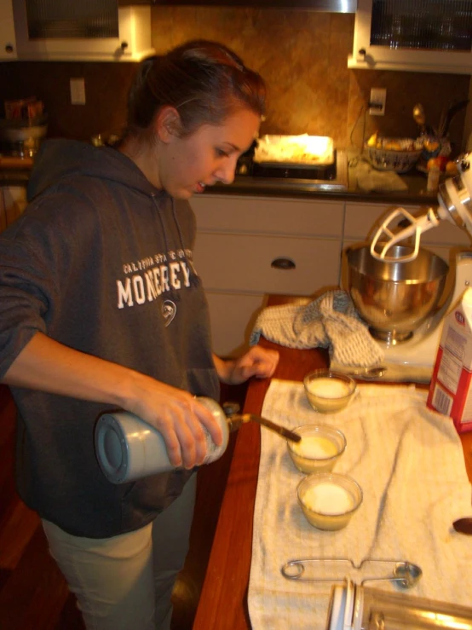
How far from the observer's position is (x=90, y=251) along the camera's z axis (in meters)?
0.93

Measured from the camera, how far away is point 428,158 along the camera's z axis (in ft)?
9.04

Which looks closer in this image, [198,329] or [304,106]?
[198,329]

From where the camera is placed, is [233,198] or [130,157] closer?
[130,157]

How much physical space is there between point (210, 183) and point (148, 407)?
1.54ft

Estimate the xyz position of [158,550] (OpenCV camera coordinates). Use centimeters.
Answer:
(-16, 50, 134)

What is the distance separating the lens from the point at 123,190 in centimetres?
104

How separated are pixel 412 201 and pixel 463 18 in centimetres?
77

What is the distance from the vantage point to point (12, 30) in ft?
8.57

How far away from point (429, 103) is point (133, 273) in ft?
7.75

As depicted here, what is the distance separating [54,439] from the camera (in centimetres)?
102

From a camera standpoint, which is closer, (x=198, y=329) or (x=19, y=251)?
(x=19, y=251)

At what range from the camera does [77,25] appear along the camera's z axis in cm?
267

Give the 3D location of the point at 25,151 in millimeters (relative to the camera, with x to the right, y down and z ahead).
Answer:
(-952, -742, 2859)

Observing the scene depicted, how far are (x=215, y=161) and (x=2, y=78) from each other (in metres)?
2.49

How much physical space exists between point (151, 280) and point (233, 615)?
1.76ft

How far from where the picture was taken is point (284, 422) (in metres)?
1.09

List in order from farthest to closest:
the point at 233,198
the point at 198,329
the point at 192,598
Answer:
the point at 233,198 > the point at 192,598 > the point at 198,329

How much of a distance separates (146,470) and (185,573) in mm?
1176

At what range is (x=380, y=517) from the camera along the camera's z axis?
880mm

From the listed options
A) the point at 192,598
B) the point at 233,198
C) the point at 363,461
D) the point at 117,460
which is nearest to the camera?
the point at 117,460

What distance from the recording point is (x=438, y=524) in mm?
868

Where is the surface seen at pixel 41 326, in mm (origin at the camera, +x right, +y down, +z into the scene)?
(-255, 16, 827)
